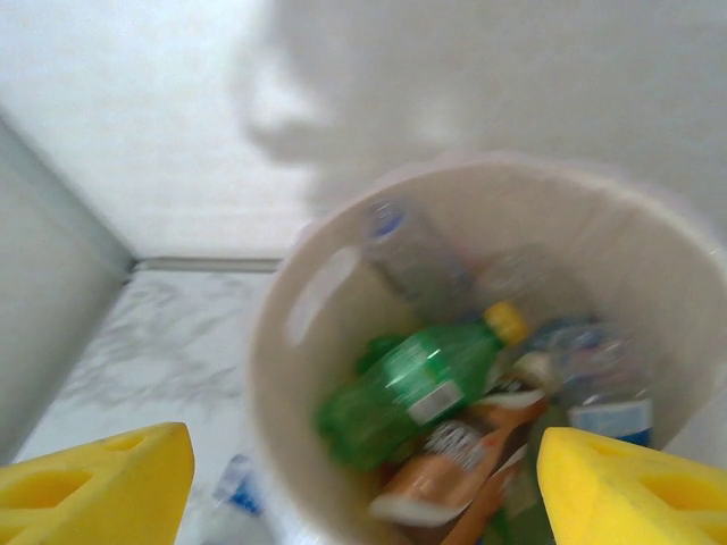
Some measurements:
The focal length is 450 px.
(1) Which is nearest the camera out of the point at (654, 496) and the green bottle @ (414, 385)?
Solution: point at (654, 496)
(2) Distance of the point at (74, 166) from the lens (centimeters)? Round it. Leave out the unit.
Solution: 70
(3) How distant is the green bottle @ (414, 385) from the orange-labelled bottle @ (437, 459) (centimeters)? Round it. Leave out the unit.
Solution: 5
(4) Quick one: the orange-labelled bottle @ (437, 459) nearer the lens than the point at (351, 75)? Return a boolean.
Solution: True
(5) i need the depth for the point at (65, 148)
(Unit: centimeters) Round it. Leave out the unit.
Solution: 67
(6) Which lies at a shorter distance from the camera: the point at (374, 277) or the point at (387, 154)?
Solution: point at (374, 277)
